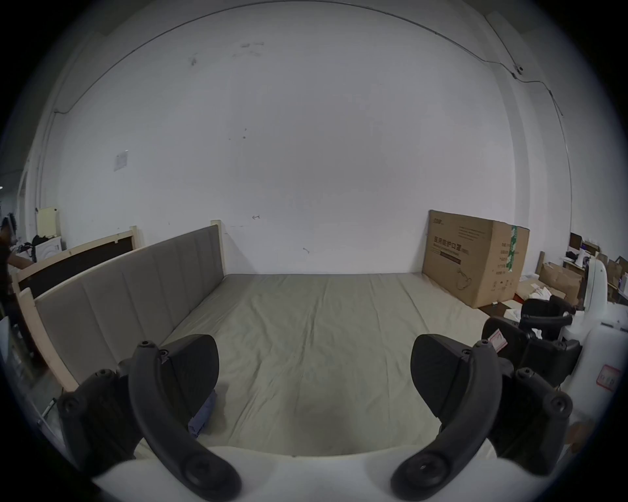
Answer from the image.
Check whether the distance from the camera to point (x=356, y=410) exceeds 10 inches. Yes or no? Yes
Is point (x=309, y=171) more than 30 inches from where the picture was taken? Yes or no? Yes
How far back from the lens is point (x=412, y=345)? Approximately 22.3 inches
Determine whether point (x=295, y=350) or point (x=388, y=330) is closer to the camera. Point (x=295, y=350)
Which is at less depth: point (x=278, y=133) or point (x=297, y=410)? Point (x=297, y=410)
